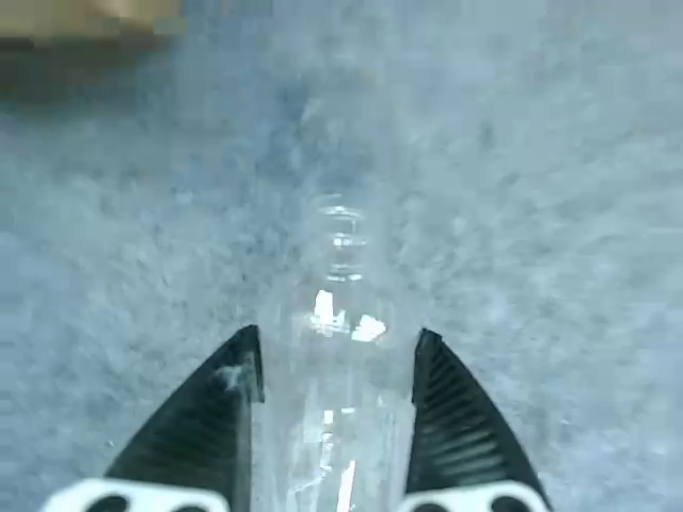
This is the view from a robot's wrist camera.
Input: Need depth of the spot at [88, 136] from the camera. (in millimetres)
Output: Estimated at 152 mm.
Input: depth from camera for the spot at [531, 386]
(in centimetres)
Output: Maybe 18.8 cm.
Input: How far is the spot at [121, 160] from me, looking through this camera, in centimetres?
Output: 15.5 cm from the camera.
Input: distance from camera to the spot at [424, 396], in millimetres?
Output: Depth: 102 mm.
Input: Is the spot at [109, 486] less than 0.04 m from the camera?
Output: Nope
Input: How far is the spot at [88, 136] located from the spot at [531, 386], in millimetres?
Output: 180 mm
